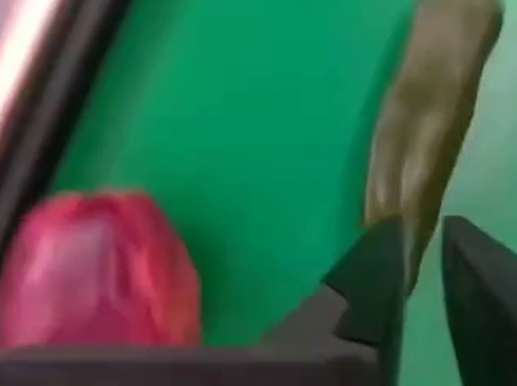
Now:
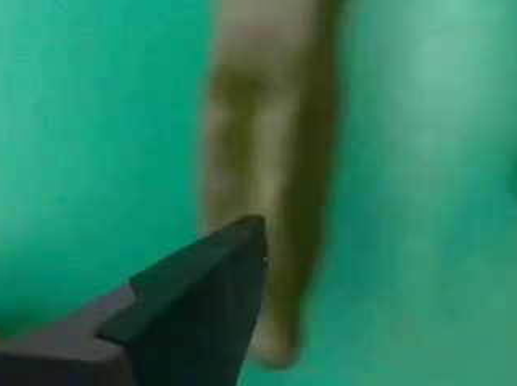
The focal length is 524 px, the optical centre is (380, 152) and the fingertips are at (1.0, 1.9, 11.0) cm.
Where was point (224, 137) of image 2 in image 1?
[397, 128]
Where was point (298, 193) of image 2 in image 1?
[432, 183]
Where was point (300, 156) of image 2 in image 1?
[439, 157]
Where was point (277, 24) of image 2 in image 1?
[448, 60]
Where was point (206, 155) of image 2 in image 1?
[381, 134]
